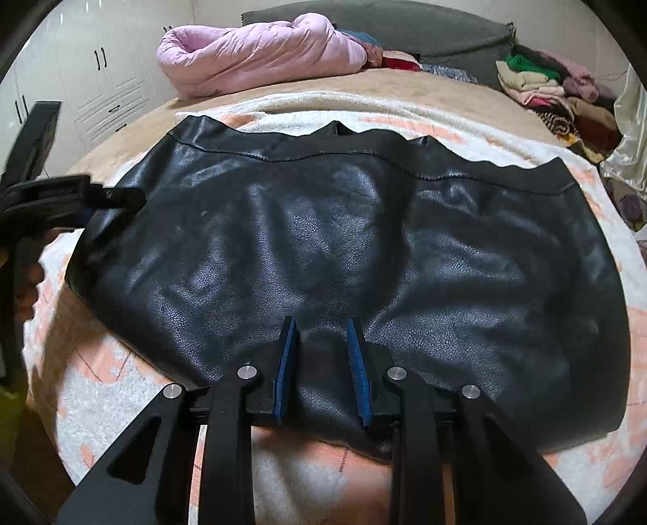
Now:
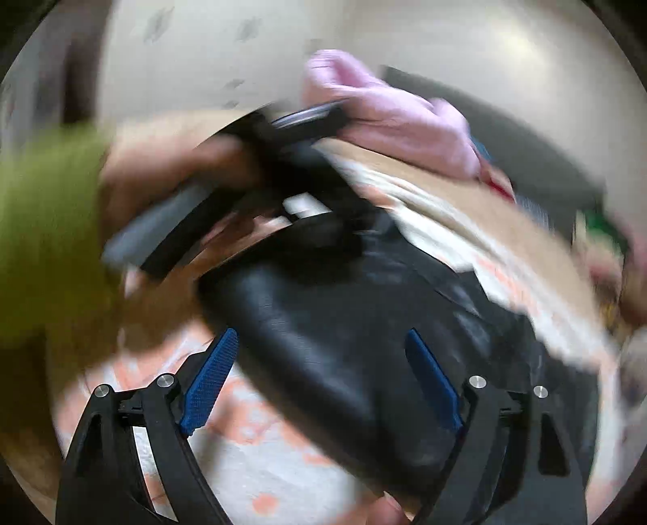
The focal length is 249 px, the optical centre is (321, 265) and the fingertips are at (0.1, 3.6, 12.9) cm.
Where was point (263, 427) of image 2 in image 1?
[123, 362]
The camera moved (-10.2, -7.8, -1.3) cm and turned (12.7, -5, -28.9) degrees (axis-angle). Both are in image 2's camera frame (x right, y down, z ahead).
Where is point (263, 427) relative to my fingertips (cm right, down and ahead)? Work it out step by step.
Same point in image 1: (123, 362)
Lens distortion: too large to triangulate
Depth by eye ≈ 14.0 cm
Right of the camera ≈ -4.0 cm
Down from the camera ≈ 11.1 cm
Offset = (right, down, depth) - fingertips = (-4.0, 11.1, 14.0) - (0.1, 3.6, 12.9) = (-4.1, 7.5, 1.1) cm
Between the fingers? no
